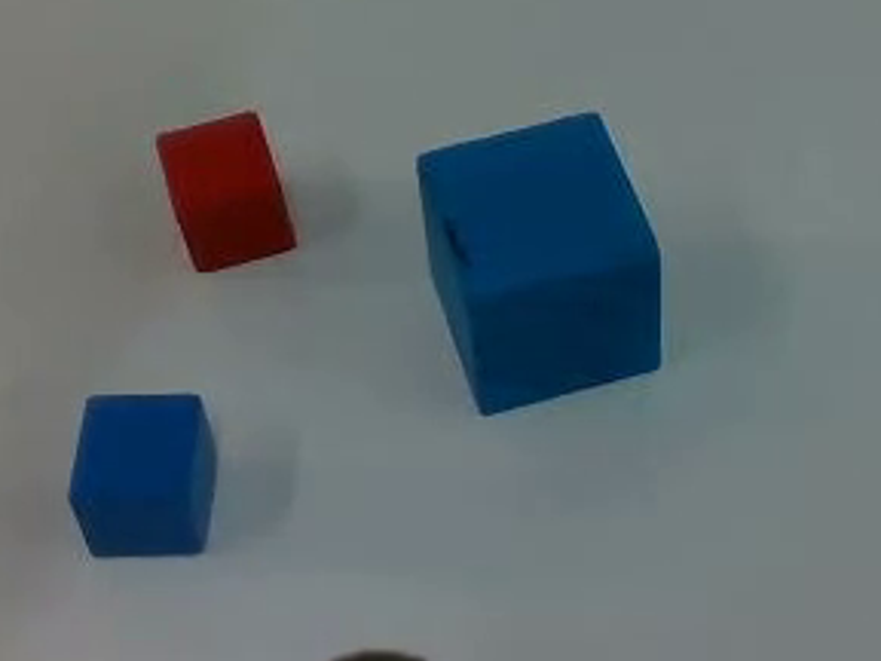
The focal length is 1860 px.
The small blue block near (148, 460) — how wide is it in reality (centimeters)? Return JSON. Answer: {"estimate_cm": 3.5}
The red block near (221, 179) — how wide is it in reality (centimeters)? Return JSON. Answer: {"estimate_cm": 2.8}
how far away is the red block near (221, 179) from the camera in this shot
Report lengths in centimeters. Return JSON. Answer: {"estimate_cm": 49.5}
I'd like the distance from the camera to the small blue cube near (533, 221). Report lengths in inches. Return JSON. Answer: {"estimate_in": 17.6}
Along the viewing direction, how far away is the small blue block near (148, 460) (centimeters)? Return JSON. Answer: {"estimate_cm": 43.7}
